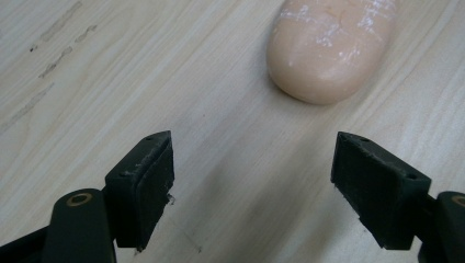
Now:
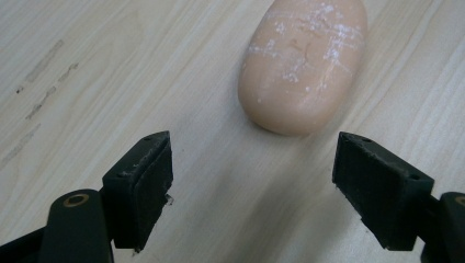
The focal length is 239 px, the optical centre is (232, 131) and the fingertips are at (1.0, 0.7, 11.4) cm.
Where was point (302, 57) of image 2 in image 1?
[336, 23]
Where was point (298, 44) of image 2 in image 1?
[333, 10]
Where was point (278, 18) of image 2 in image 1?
out of view
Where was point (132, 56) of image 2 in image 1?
[154, 21]
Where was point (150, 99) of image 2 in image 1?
[172, 64]
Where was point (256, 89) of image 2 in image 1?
[287, 52]
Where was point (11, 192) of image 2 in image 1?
[19, 150]
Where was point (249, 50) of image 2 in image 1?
[280, 16]
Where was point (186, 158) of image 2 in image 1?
[207, 123]
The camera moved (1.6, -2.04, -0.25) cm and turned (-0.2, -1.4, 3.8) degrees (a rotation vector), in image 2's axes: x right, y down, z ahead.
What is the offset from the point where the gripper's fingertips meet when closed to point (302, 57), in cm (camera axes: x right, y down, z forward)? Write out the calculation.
Same point in image 1: (336, 23)
Lens distortion: small
With the camera's turn undone = (336, 23) rotated by (0.2, 1.4, -3.8) degrees = (336, 14)
Disparity in y = 14 − 57 = -43 px
Pixels from centre = 14 − 131 = -117 px
Depth = (focal length × move down − pixels from centre × move ahead) ÷ disparity = (239 × (-2.04) − (-117) × (-0.25)) ÷ (-43) = (-487.56 − 29.25) ÷ (-43) = -516.81 ÷ (-43) = 12.0 cm
Right of the camera = (x − centre x) × depth ÷ focal length = (302 − 232) × 12.0 ÷ 239 = 3.5 cm
Down from the camera = (y − centre y) × depth ÷ focal length = (57 − 131) × 12.0 ÷ 239 = -3.7 cm
From the fingertips = (right, down, depth) − fingertips = (3.5, -3.7, 12.0) − (1.0, 0.7, 11.4) = (2.5, -4.4, 0.6) cm
Is that point where the fingertips would close? no
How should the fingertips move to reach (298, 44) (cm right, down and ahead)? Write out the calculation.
Same point in image 1: (333, 10)
Lens distortion: small
With the camera's turn undone = (333, 10) rotated by (0.2, 1.4, -3.8) degrees = (332, 1)
Disparity in y = 1 − 44 = -43 px
Pixels from centre = 1 − 131 = -130 px
Depth = (focal length × move down − pixels from centre × move ahead) ÷ disparity = (239 × (-2.04) − (-130) × (-0.25)) ÷ (-43) = (-487.56 − 32.5) ÷ (-43) = -520.06 ÷ (-43) = 12.1 cm
Right of the camera = (x − centre x) × depth ÷ focal length = (298 − 232) × 12.1 ÷ 239 = 3.3 cm
Down from the camera = (y − centre y) × depth ÷ focal length = (44 − 131) × 12.1 ÷ 239 = -4.4 cm
From the fingertips = (right, down, depth) − fingertips = (3.3, -4.4, 12.1) − (1.0, 0.7, 11.4) = (2.3, -5.1, 0.7) cm
Is that point where the fingertips would close? no
